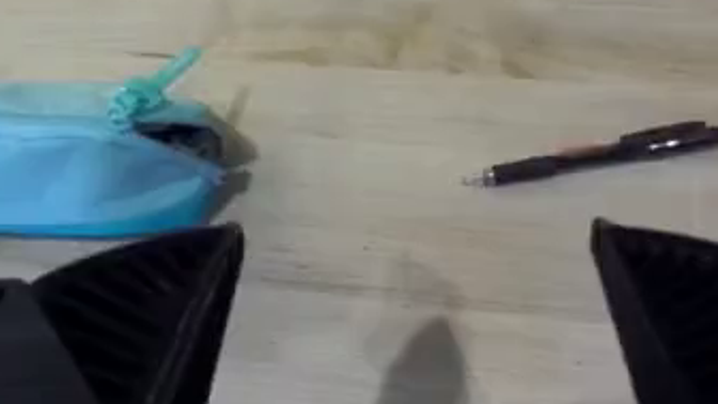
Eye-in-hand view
> At what distance from the camera does the point at (477, 45) appear? No need to be exact. Tell me briefly.
About 46 cm.
> For this image, determine the depth of the slim black pen at (601, 152). No need to be exact. Tell me briefly.
42 cm.
> How far is the point at (477, 45) to the slim black pen at (601, 152)? No need to be exact. Tell me briefly.
Best guess: 10 cm.
> Give the depth of the point at (516, 204) relative to the camera. No need to be exact. Tell me briefly.
Approximately 43 cm.
> Is the gap between the camera and the point at (548, 99) smaller than 71 cm?
Yes
> depth of the point at (105, 189)
No need to be exact. Answer in a sentence.
The point at (105, 189) sits about 41 cm away.
